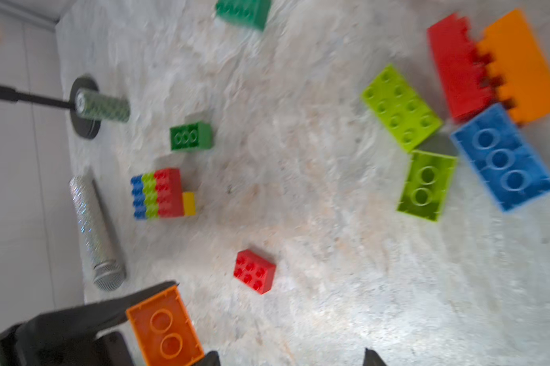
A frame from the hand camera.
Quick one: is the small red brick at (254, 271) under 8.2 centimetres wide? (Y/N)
Y.
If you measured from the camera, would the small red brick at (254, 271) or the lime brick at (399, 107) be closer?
The lime brick.
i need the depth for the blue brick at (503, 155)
18.4 centimetres.
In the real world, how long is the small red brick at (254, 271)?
5.4 centimetres.
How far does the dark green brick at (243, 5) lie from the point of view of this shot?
29.8 centimetres.
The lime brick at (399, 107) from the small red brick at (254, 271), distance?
22.5 centimetres.
